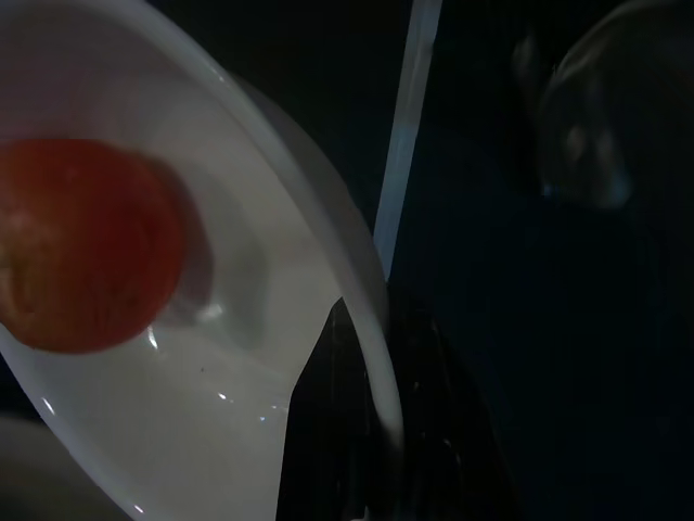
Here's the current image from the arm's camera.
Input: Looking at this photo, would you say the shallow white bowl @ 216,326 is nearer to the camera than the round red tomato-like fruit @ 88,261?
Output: no
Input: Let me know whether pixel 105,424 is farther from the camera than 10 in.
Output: no
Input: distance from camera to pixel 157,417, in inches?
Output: 6.2 in
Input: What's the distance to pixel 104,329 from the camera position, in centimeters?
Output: 13.2 cm
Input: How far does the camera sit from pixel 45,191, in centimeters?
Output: 9.8 cm
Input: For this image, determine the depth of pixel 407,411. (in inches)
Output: 2.6 in
